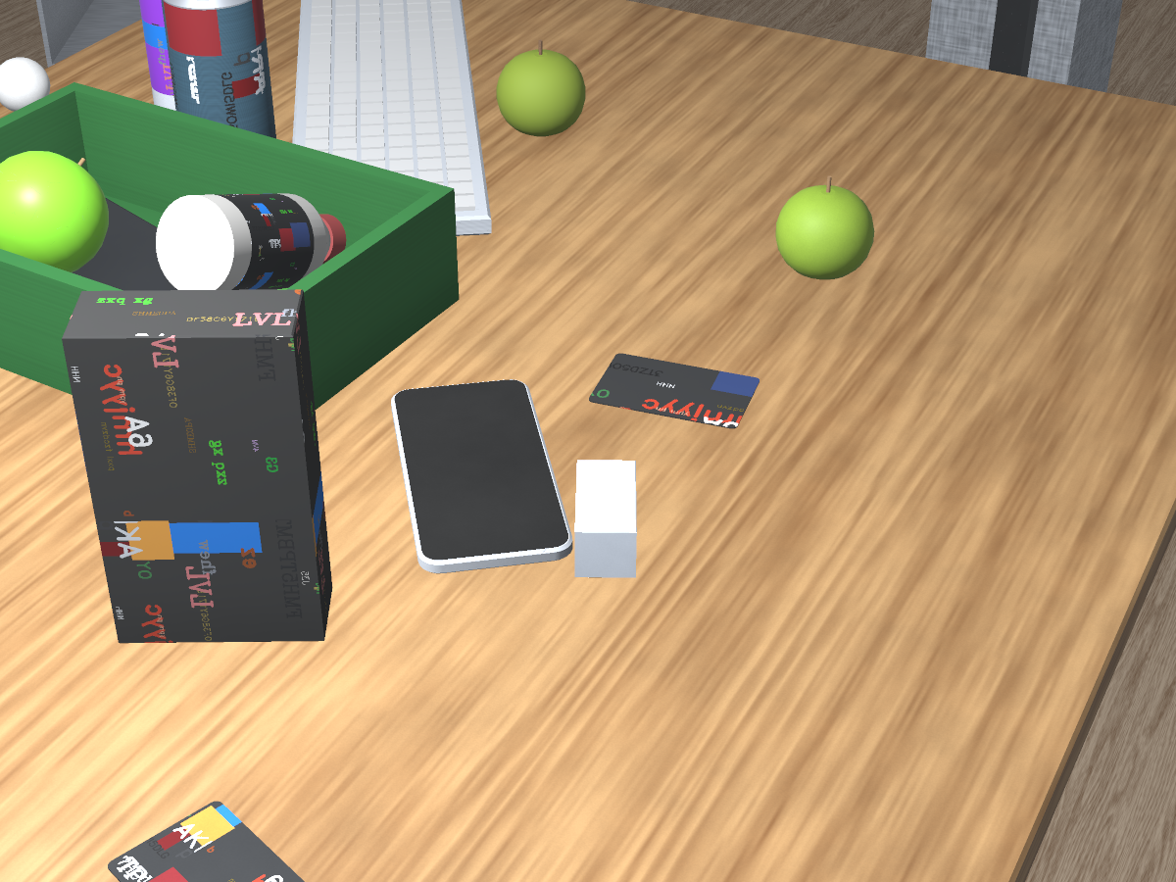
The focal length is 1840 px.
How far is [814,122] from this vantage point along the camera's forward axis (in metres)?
1.33

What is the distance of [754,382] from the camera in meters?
1.04

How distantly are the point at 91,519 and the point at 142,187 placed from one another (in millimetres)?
341

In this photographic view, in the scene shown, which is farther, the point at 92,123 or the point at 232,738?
the point at 92,123

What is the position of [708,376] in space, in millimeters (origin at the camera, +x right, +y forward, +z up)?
(68, 1046, 37)

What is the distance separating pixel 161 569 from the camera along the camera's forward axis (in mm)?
830

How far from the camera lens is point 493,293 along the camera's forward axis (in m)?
1.12

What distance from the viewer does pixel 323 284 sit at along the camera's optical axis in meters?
0.99

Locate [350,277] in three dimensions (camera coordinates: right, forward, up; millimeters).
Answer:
(-131, 1009, 90)

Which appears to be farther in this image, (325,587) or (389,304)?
(389,304)

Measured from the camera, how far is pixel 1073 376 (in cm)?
104.8

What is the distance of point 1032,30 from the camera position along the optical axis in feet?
8.05

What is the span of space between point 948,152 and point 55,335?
24.84 inches

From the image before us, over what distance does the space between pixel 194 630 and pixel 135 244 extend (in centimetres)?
33.6

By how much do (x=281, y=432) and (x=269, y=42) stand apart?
0.74 m

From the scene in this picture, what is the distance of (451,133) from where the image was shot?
4.180 ft

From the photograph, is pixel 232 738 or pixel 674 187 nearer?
pixel 232 738
